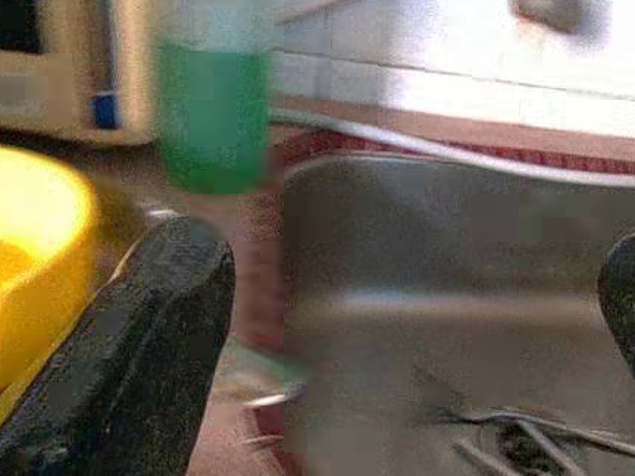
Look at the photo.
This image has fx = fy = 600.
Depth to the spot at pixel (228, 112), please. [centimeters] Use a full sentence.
Looking through the camera, the spot at pixel (228, 112) is about 31.8 centimeters away.
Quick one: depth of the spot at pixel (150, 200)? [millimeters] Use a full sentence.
Measured from the camera, the spot at pixel (150, 200) is 327 millimeters away.
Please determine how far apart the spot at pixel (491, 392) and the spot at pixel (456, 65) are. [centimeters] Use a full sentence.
The vector from the spot at pixel (491, 392) to the spot at pixel (456, 65) has a length of 27.5 centimeters.
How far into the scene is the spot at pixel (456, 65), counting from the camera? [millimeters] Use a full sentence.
The estimated depth of the spot at pixel (456, 65) from the camera is 499 millimeters.
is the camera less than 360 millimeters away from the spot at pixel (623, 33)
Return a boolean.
false
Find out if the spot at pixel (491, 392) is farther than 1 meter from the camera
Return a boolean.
false
